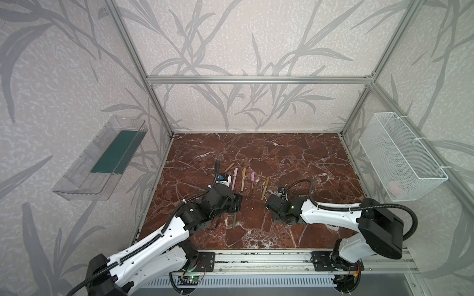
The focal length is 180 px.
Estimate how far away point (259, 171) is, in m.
1.05
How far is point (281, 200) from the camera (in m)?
0.68
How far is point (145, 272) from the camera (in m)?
0.51
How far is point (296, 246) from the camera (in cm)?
79.7
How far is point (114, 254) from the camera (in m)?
0.43
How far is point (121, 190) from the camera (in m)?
0.81
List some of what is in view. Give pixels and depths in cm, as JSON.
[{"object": "brown pen", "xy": [231, 165], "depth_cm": 106.8}, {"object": "tan pen", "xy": [244, 170], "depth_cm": 103.8}, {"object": "pink item in basket", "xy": [393, 187], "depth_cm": 74.8}, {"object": "aluminium base rail", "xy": [295, 262], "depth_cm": 76.6}]
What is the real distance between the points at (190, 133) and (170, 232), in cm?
84.2
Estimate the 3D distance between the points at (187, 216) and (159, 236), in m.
0.08
